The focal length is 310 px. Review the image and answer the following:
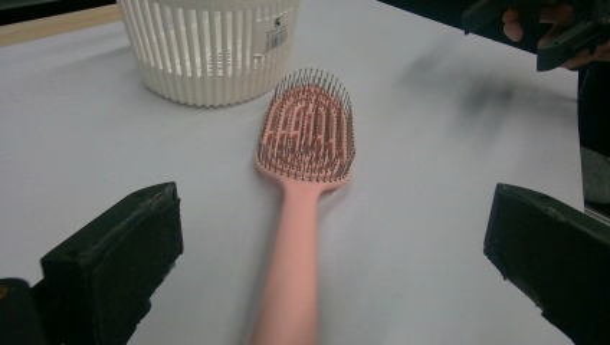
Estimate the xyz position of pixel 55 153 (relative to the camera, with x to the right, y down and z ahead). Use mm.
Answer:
(-175, -14, 216)

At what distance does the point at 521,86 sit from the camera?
0.402 metres

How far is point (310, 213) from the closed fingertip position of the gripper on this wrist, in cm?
7.2

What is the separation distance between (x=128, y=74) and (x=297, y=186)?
0.214 metres

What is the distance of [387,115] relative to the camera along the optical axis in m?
0.312

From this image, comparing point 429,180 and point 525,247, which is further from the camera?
point 429,180

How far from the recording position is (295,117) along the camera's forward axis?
0.872ft

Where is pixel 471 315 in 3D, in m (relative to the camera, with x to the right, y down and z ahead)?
(0.096, 0.082, 0.179)

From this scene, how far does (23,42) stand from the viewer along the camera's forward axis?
305 mm

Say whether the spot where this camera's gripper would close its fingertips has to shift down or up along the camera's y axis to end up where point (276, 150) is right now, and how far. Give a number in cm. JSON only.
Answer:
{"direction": "up", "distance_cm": 2.4}

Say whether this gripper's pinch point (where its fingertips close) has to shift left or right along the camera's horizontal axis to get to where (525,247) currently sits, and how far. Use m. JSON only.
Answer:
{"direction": "right", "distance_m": 0.043}

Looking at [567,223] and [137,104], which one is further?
[137,104]

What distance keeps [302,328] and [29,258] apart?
5.92 inches

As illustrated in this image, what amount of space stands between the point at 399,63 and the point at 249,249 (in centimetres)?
32.0

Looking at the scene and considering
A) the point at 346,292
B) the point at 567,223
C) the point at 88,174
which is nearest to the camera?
the point at 567,223

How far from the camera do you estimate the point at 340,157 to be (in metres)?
0.241

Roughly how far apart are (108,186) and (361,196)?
17.3 centimetres

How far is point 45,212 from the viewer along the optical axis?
0.605 feet

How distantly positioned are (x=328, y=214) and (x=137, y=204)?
15.4 centimetres

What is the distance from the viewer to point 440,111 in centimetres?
33.3

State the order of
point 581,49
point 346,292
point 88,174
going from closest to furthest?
1. point 346,292
2. point 88,174
3. point 581,49

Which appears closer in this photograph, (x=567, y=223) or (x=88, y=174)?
(x=567, y=223)

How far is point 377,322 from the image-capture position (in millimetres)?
168

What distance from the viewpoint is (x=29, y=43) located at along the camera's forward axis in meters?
0.305

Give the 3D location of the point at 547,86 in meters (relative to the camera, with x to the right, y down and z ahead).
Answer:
(0.323, -0.115, 0.413)

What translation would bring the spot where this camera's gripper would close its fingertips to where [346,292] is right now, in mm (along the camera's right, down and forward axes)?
(14, 61, 64)

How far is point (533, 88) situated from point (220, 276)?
44.6cm
